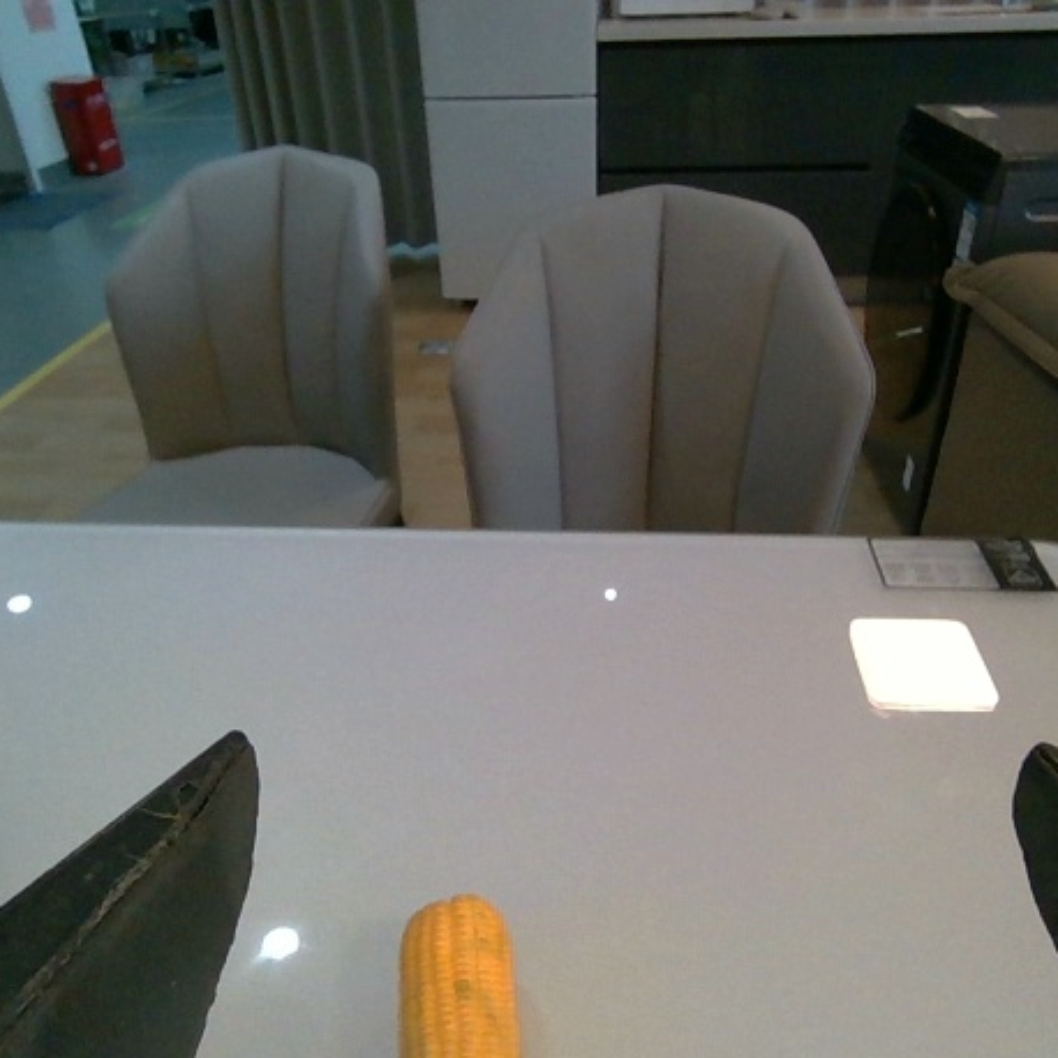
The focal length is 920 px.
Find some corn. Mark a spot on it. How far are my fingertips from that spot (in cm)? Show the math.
Where the fingertips would meet: pixel (632, 772), depth ≈ 10.0 cm
Corn: pixel (458, 999), depth ≈ 38.4 cm
Forward = object depth - fingertip depth = 38.4 - 10.0 = 28.4 cm
Right of the fingertips ≈ -5.0 cm
Down from the fingertips ≈ 16.0 cm
Straight-line distance = √(forward² + right² + down²) = √(28.4² + (-5.0)² + 16.0²) = 33.0 cm
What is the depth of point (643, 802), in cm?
55.8
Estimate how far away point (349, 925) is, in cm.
47.4
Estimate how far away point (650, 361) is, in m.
1.063
